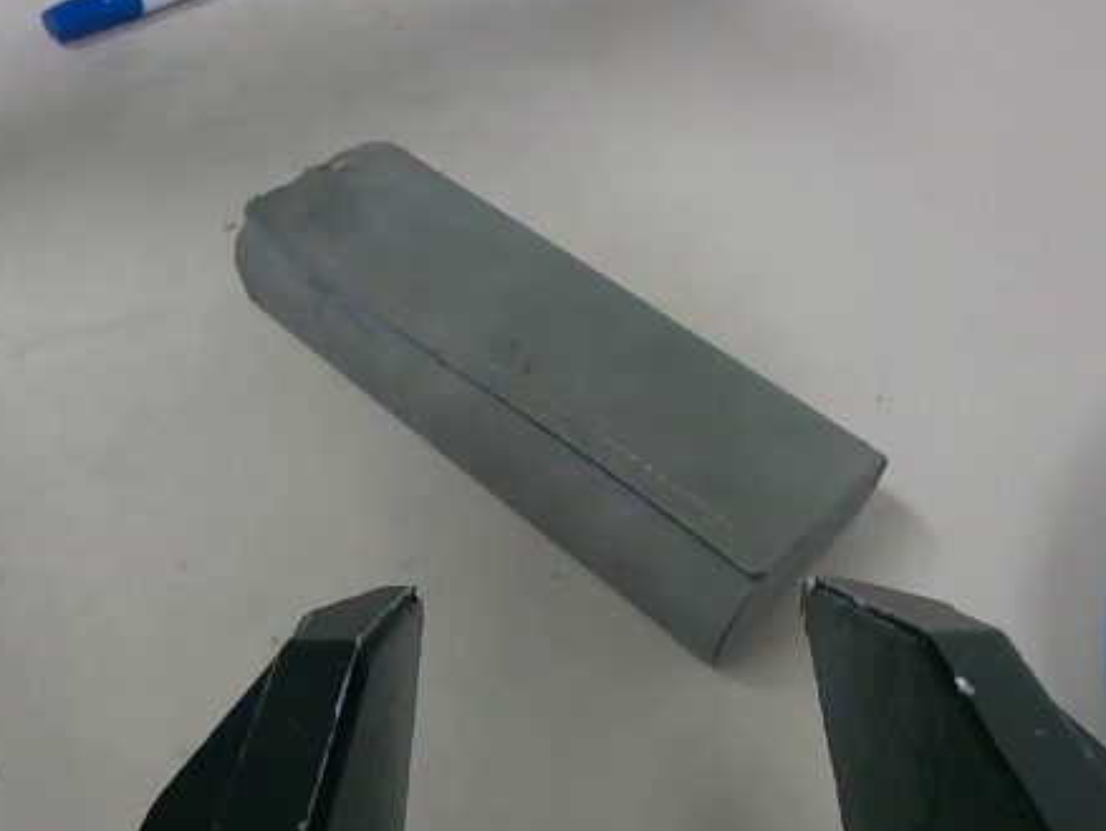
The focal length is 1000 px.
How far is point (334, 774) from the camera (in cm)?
6.8
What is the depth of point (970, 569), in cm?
20.1
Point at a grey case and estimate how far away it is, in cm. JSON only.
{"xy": [675, 471], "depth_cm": 18.1}
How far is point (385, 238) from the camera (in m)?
0.215
